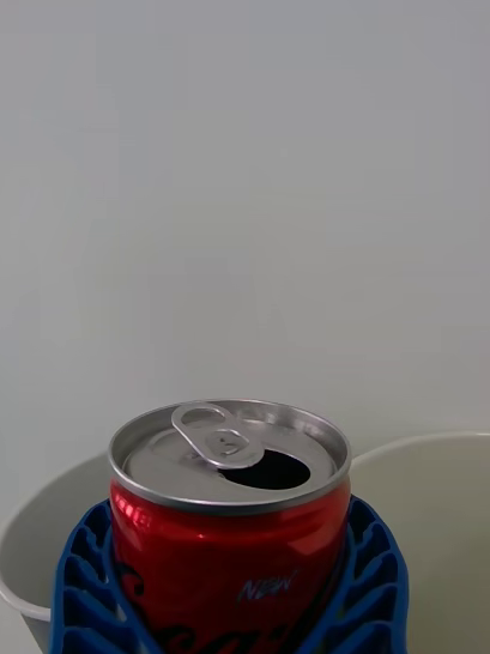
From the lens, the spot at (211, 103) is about 32.4 centimeters away.
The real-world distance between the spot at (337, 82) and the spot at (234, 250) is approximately 12.6 centimeters.
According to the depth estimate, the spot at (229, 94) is 31.8 centimeters from the camera.
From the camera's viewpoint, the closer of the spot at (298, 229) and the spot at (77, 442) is the spot at (298, 229).
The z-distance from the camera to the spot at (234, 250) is 34.5 centimeters.
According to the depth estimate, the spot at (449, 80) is 27.0 centimeters from the camera.
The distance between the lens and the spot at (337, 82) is 29.3 centimeters.
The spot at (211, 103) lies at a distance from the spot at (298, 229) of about 10.5 centimeters.
